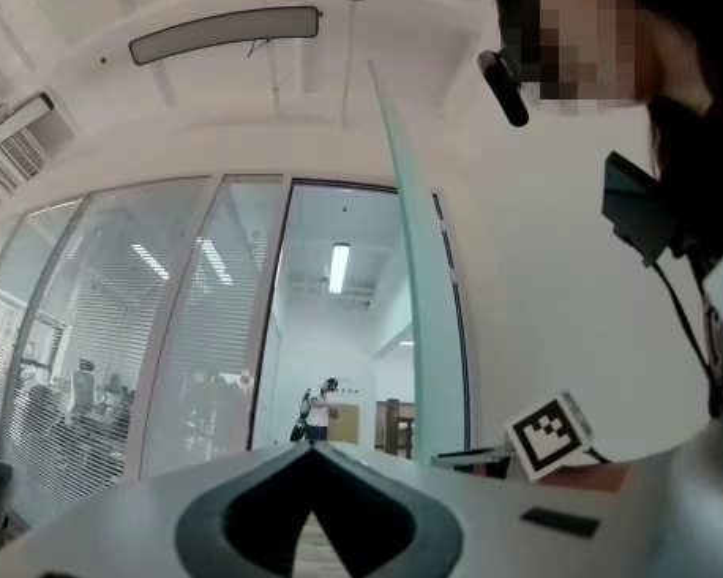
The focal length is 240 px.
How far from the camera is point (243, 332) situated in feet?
2.91

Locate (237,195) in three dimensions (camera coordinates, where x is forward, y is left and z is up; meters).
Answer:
(1.254, 0.703, 0.576)

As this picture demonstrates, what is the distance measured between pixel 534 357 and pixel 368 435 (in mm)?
3575

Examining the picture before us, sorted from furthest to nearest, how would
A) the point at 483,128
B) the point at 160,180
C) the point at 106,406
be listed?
the point at 483,128
the point at 160,180
the point at 106,406

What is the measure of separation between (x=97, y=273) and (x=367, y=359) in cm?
399.0

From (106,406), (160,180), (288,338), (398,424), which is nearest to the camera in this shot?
(106,406)

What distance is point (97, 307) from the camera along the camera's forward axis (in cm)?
76.9

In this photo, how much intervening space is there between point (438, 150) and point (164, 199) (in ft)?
6.48

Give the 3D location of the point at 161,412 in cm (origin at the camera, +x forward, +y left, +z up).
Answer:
(65.5, 78.4, -48.1)

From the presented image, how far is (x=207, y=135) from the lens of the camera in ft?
5.01

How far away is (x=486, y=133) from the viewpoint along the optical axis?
151.9cm

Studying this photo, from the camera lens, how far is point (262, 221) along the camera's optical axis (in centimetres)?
117.9

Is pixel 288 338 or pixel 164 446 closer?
pixel 164 446

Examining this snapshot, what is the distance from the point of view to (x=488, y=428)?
88.4cm

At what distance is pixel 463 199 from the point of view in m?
1.53

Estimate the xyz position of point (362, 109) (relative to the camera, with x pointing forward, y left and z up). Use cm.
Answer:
(193.7, -6.0, 160.5)

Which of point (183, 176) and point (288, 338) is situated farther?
point (288, 338)

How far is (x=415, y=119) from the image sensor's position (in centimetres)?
204.6

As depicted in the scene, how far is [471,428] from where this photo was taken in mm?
881

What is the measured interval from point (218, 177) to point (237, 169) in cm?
13.1

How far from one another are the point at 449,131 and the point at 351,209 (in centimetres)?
168.2

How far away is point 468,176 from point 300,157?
47.25 inches

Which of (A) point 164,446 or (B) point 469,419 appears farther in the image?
(B) point 469,419
